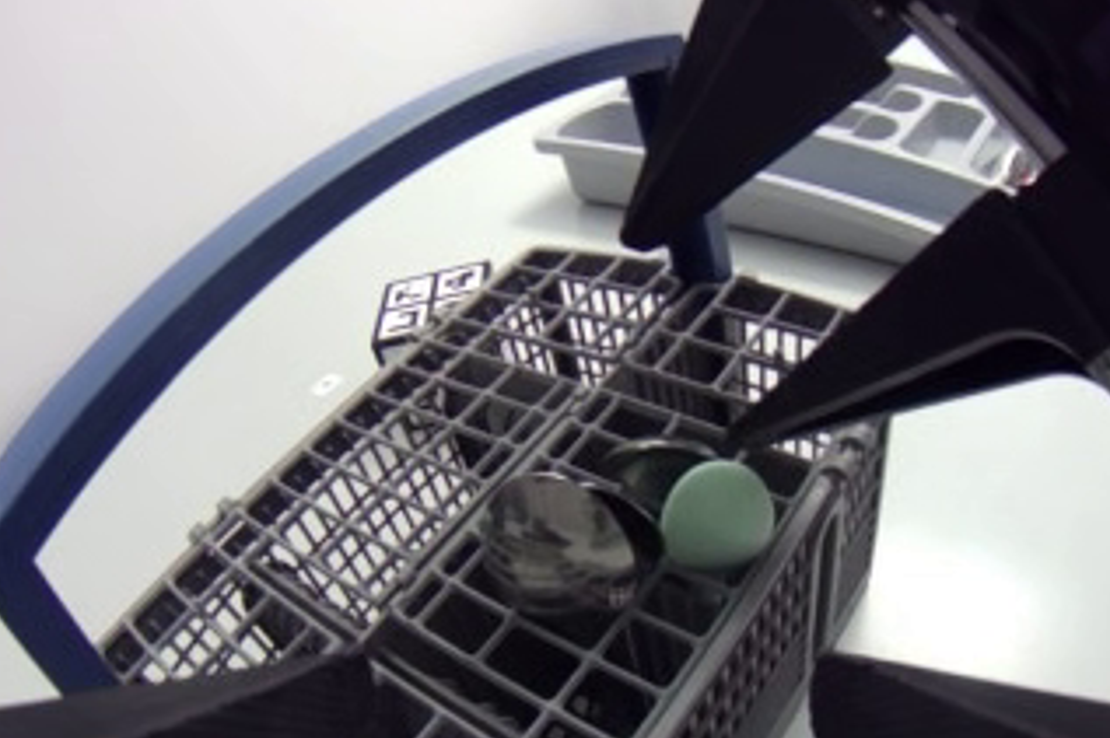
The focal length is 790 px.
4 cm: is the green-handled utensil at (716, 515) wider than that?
no

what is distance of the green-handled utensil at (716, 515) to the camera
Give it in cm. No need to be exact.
16 cm from the camera.

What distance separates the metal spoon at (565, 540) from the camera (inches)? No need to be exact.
About 6 in.

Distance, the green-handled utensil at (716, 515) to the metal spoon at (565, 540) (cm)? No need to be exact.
Somewhere around 3 cm.

